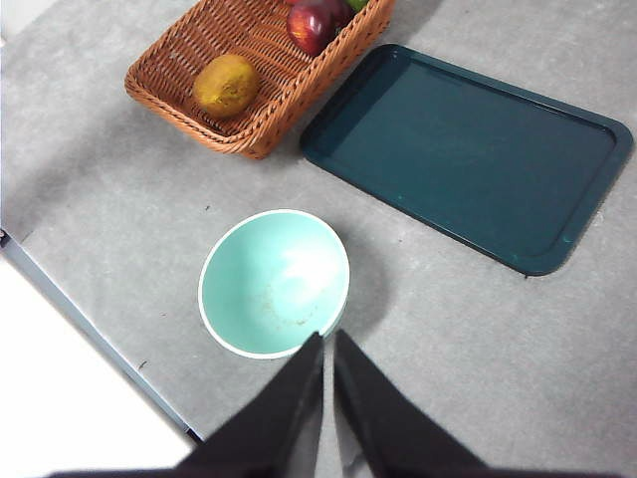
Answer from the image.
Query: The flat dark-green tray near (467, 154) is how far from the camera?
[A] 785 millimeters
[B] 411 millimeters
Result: [B] 411 millimeters
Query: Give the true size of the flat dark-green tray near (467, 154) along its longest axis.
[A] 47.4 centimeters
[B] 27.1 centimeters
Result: [B] 27.1 centimeters
